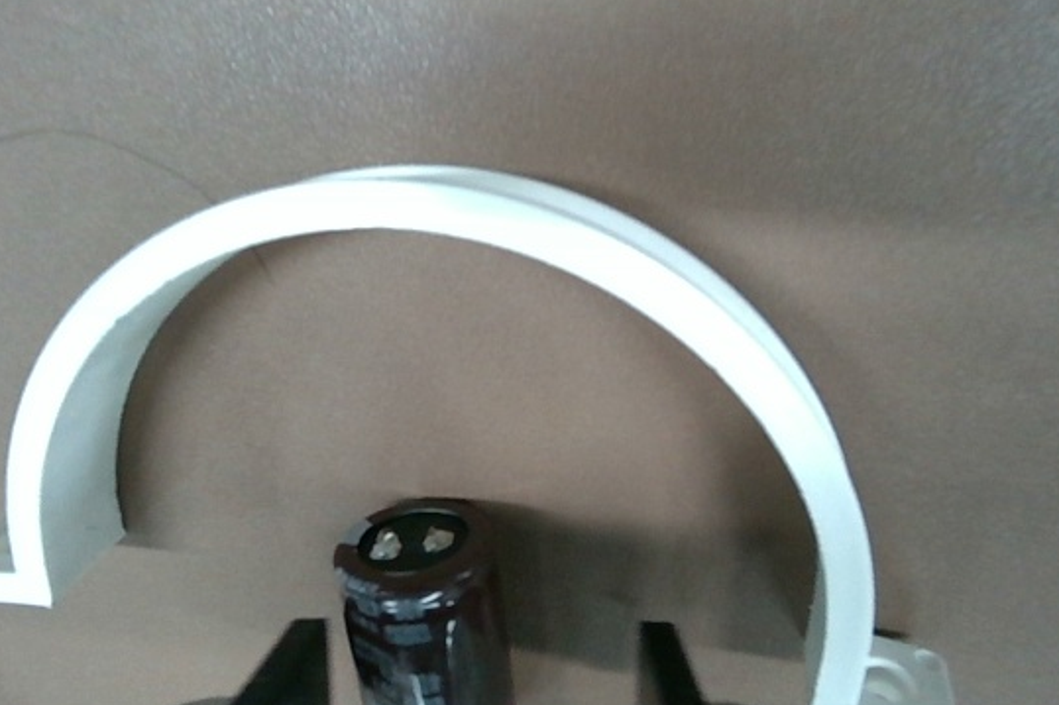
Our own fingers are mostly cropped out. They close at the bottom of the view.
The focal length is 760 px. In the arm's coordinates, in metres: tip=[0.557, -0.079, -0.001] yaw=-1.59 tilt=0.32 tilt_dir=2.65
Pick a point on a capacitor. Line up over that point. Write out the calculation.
Capacitor: pixel (425, 654)
Where the gripper would land: (481, 681)
Offset right in the picture ≈ -0.004 m
Offset up in the picture ≈ 0.025 m
Picture right, in the arm's axes = (cos(yaw), sin(yaw)) = (cos(-1.59), sin(-1.59)) = (-0.019, -1.000)
Picture up, in the arm's axes = (-sin(yaw), cos(yaw)) = (1.000, -0.019)
Move = offset right × picture right + offset up × picture up = -0.004 × (-0.019, -1.000) + 0.025 × (1.000, -0.019) = (0.025, 0.004) m
New position = tip + move = (0.557, -0.079) + (0.025, 0.004) = (0.582, -0.075) m
Distance to move = √(0.025² + 0.004²) = 0.025 m
Lined up to begin with (within 0.02 m)? 0.025 ≥ 0.02, so no
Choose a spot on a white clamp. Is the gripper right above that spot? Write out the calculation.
White clamp: pixel (484, 230)
Where the gripper would land: (481, 681)
Offset right in the picture ≈ 0.009 m
Offset up in the picture ≈ 0.099 m
Picture right, in the arm's axes = (cos(yaw), sin(yaw)) = (cos(-1.59), sin(-1.59)) = (-0.019, -1.000)
Picture up, in the arm's axes = (-sin(yaw), cos(yaw)) = (1.000, -0.019)
Move = offset right × picture right + offset up × picture up = 0.009 × (-0.019, -1.000) + 0.099 × (1.000, -0.019) = (0.099, -0.011) m
New position = tip + move = (0.557, -0.079) + (0.099, -0.011) = (0.656, -0.090) m
Distance to move = √(0.099² + (-0.011)²) = 0.100 m
Lined up (within 0.02 m)? 0.100 ≥ 0.02, so no
